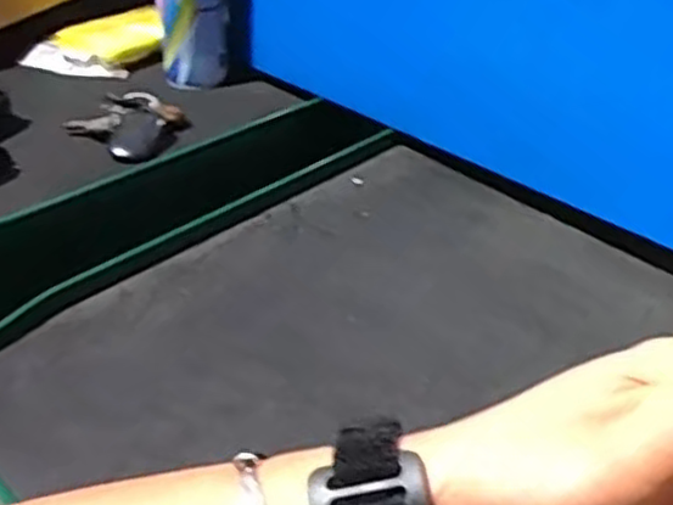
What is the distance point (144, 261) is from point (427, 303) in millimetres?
165

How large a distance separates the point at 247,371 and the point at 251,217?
0.137 meters

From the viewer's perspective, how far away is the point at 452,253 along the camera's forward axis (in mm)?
515

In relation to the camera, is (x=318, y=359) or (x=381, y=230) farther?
(x=381, y=230)

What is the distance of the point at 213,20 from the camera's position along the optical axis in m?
0.679

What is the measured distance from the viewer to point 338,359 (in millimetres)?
442

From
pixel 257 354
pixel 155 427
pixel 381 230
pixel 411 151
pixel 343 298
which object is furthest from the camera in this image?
pixel 411 151

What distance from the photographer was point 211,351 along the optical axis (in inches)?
16.57

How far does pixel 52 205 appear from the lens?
52.7cm

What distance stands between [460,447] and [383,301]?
0.233 meters

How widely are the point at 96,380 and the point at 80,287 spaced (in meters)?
0.073

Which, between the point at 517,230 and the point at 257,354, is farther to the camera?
the point at 517,230

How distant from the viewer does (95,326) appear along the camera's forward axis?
17.24 inches

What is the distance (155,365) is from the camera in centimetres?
41.0

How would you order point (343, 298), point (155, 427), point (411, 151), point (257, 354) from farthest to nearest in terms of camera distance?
1. point (411, 151)
2. point (343, 298)
3. point (257, 354)
4. point (155, 427)

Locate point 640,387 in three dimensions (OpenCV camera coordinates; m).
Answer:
(0.086, 0.038, 0.237)

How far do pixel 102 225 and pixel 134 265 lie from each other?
12.5 centimetres

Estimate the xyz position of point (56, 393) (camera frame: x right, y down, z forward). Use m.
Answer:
(-0.130, 0.065, 0.390)

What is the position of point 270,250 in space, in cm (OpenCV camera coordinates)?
(-4.0, -0.2, 50.4)

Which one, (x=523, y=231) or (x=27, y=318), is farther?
(x=523, y=231)

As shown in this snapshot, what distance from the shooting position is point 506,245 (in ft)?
1.720

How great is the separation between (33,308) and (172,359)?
0.271 ft

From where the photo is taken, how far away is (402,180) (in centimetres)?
56.6
